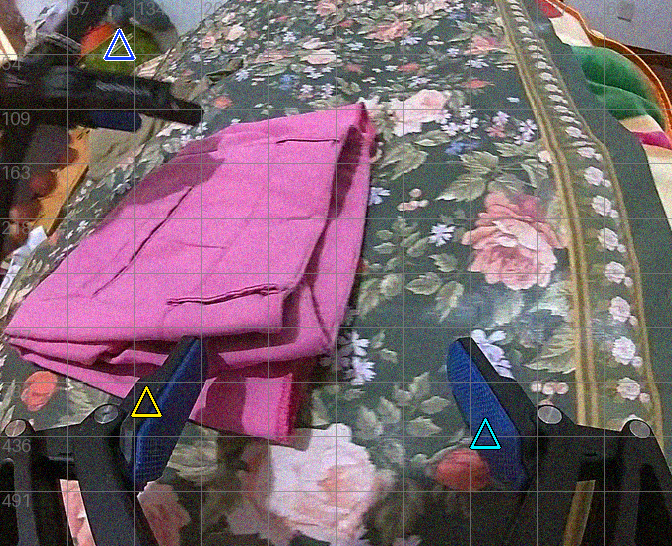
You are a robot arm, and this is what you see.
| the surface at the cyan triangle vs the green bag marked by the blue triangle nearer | The surface at the cyan triangle. |
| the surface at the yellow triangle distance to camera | 75 millimeters. |
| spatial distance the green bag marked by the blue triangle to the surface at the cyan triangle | 1861 millimeters. |
